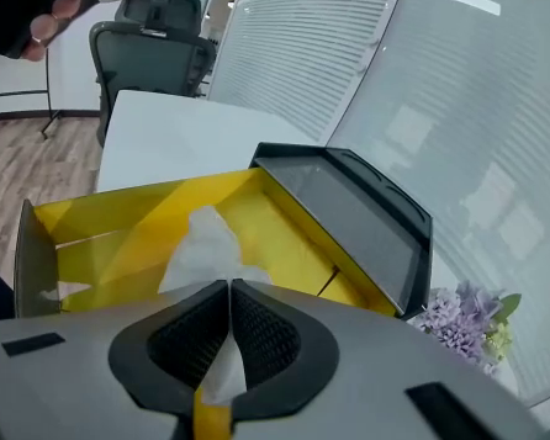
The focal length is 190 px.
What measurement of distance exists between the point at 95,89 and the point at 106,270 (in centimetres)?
218.8

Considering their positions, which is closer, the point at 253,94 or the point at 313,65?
the point at 313,65

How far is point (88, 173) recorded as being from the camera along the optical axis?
837mm

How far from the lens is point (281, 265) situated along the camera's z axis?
0.607 feet

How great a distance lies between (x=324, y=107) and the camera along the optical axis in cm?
55.1

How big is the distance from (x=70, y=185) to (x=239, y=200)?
131.3cm

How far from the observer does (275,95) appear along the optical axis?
690 mm

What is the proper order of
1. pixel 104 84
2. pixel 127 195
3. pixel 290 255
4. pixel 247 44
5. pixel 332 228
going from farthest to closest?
pixel 247 44 > pixel 104 84 > pixel 290 255 > pixel 332 228 > pixel 127 195

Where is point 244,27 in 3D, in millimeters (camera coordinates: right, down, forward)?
(-121, -1078, 709)

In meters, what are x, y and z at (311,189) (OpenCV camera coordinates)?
(0.040, -0.033, 0.203)

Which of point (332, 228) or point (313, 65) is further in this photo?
point (313, 65)

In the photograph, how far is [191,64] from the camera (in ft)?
1.72

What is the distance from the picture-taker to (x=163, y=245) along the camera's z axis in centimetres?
14.1

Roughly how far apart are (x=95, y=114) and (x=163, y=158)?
6.909ft

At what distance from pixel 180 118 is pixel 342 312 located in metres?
0.42

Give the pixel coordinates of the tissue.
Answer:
[202, 242]

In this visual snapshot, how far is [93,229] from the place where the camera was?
0.349ft

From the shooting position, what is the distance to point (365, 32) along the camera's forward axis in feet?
1.24
